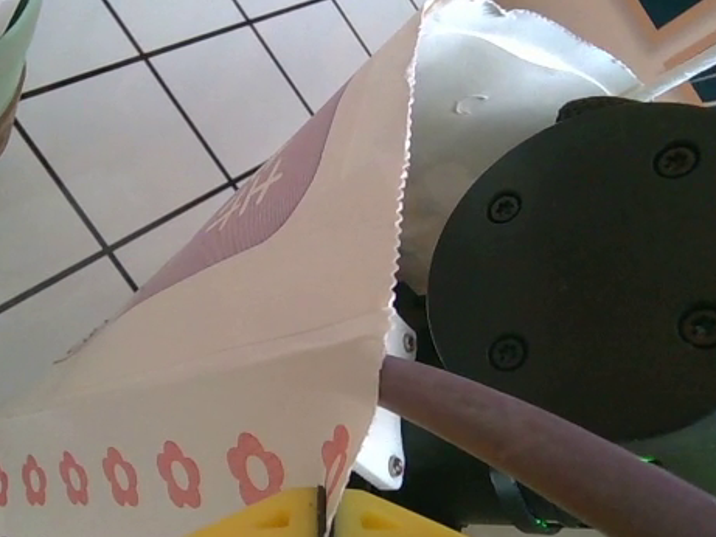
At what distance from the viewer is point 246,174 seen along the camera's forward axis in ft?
1.36

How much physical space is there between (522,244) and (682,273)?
0.079 ft

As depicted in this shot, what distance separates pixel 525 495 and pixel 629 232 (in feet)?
0.34

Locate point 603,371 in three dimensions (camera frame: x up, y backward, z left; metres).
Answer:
(-0.015, -0.089, -0.035)

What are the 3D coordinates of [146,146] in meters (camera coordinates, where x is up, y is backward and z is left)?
(0.076, -0.378, 0.132)

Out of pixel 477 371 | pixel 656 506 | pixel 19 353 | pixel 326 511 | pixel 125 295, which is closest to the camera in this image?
pixel 656 506

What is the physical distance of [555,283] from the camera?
0.321 ft

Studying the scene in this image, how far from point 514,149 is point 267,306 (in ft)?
0.17

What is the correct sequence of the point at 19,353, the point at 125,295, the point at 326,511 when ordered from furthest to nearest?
the point at 125,295, the point at 19,353, the point at 326,511

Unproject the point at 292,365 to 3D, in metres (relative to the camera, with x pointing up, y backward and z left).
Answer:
(-0.016, -0.100, 0.011)

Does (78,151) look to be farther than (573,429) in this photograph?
Yes

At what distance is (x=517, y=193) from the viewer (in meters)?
0.11

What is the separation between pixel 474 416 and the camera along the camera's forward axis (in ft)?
0.22

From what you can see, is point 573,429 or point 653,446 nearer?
point 573,429

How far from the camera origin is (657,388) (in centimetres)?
8.4

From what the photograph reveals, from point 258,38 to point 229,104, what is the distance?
2.89 inches

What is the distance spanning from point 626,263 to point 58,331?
0.29 m

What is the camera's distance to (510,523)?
179mm

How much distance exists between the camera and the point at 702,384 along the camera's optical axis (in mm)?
81

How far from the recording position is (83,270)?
0.33m

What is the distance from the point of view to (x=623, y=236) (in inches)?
3.74

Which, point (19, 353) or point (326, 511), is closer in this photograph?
point (326, 511)

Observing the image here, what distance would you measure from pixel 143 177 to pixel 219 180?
0.05m
